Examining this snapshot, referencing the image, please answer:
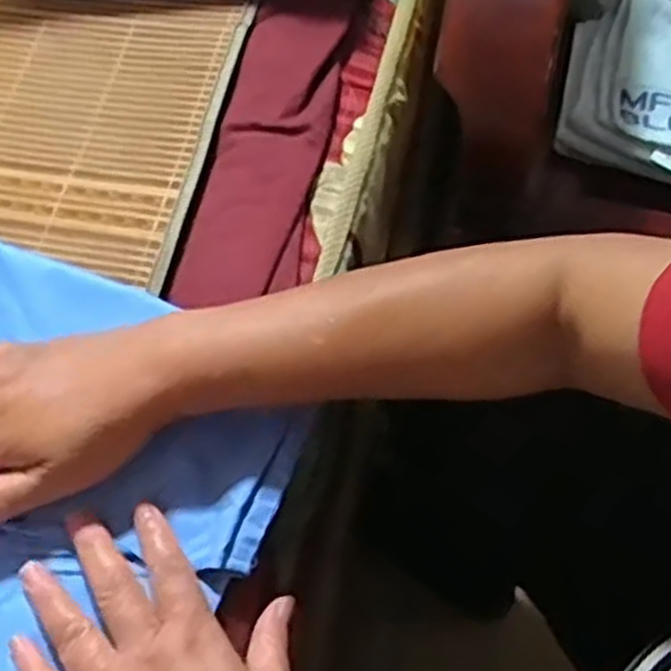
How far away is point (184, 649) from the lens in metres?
0.405

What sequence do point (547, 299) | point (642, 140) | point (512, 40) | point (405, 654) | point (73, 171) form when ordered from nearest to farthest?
point (547, 299), point (512, 40), point (73, 171), point (642, 140), point (405, 654)

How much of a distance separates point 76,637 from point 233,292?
8.73 inches

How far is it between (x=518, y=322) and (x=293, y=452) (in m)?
0.145

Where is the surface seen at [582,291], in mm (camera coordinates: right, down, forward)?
(118, -21, 409)

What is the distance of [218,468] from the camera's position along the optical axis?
0.473m

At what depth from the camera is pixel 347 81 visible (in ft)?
2.043

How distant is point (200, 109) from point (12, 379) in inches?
9.03

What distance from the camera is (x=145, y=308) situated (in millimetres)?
517

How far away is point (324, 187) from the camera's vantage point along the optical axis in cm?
58.5

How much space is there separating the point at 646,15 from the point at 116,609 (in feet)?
2.078

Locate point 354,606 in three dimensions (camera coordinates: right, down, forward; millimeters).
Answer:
(18, 246, 800)

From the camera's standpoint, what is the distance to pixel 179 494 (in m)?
0.474

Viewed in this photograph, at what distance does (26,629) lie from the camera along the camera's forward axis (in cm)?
44.4

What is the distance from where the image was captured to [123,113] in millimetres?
596

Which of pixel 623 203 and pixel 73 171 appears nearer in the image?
pixel 73 171

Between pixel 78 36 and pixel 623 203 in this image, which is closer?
pixel 78 36

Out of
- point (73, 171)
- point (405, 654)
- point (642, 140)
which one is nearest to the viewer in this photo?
point (73, 171)

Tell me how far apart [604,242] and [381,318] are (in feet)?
0.381

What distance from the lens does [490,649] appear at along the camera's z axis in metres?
0.783

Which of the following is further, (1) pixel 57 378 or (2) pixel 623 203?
(2) pixel 623 203

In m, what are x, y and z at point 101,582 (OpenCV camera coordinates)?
(-0.114, 0.120, 0.432)

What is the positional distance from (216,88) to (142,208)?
102 millimetres
